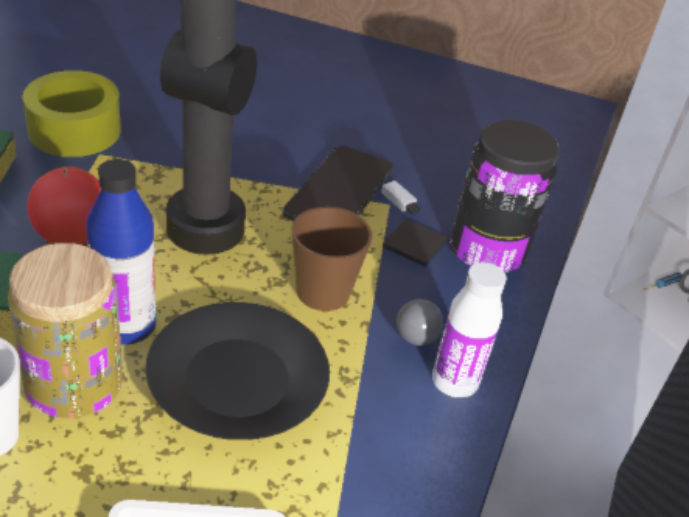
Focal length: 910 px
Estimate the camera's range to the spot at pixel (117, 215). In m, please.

about 0.729 m

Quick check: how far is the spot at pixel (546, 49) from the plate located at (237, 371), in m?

about 0.674 m

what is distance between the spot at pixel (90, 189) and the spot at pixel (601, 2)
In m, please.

about 0.686 m

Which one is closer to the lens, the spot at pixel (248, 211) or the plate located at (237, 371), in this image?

the plate located at (237, 371)

